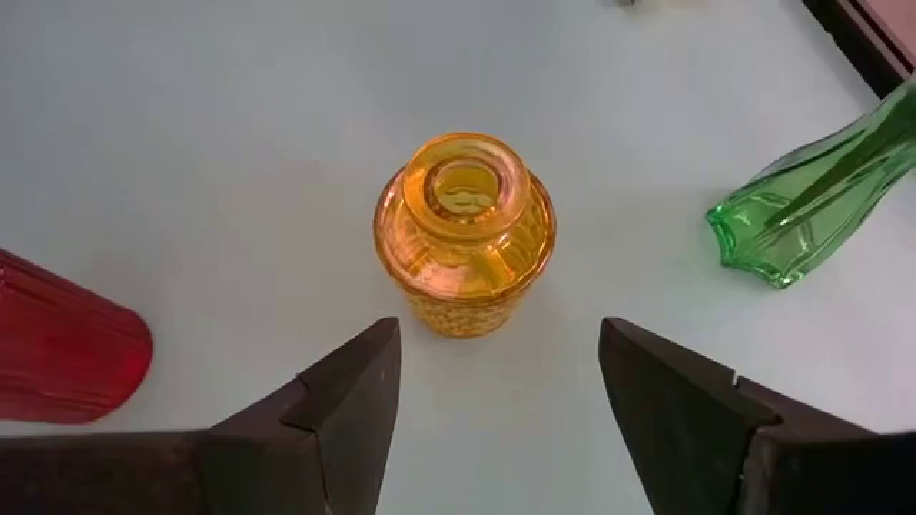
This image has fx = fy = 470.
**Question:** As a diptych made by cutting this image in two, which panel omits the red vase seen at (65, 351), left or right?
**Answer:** Right.

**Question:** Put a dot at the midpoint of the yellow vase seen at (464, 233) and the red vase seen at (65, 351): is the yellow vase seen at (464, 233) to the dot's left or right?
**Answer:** Right.

